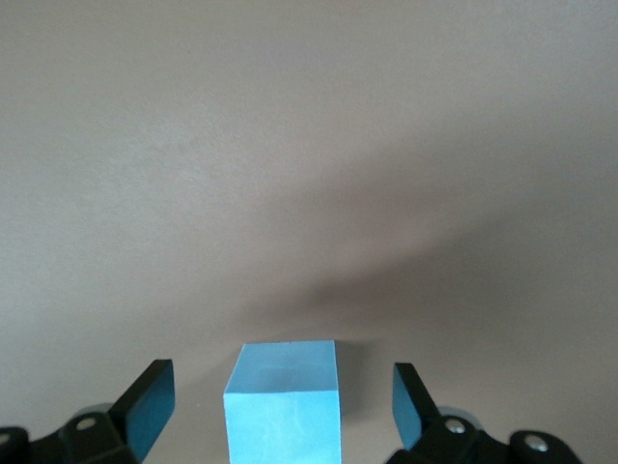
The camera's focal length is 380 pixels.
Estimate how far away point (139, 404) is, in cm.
11.9
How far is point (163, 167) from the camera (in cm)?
23.4
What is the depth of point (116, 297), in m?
0.247
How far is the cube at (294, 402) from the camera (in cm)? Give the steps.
Actual size ≈ 6.0 cm
Edges: (224, 405), (340, 401)
Apparent size = √((340 − 224)² + (405 − 401)²) = 116 px
Distance = focal length × actual size / apparent size = 380 × 6.0 / 116 = 19.7 cm
